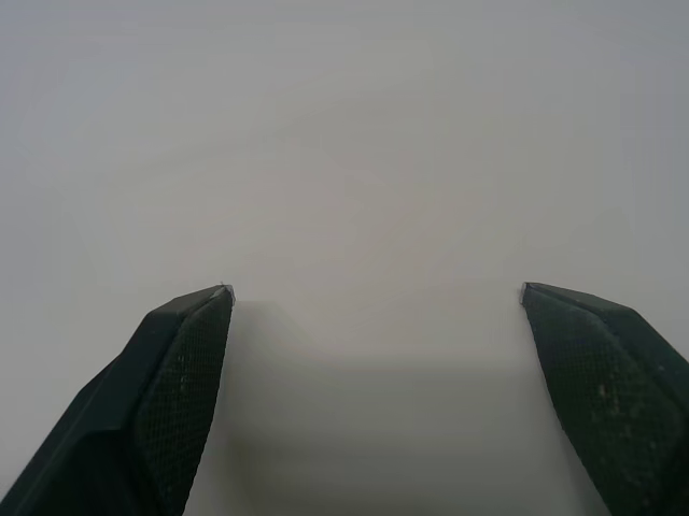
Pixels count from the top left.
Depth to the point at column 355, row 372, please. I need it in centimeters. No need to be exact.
10
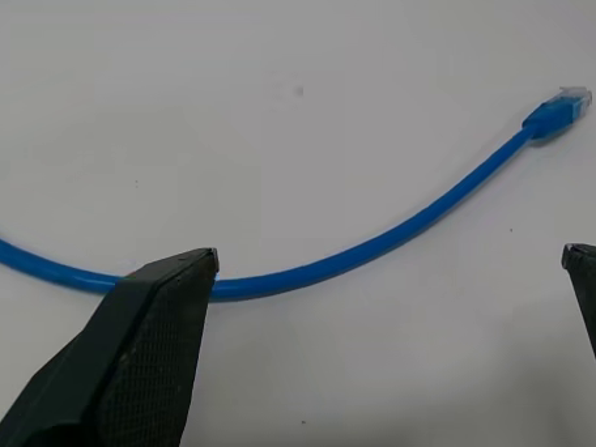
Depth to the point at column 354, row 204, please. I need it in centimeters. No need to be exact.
16
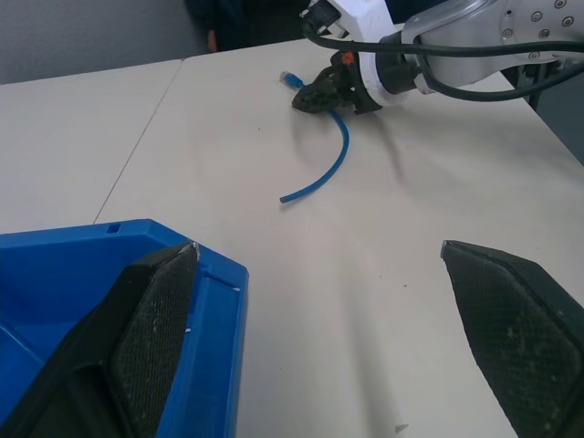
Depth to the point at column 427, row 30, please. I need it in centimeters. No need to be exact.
26
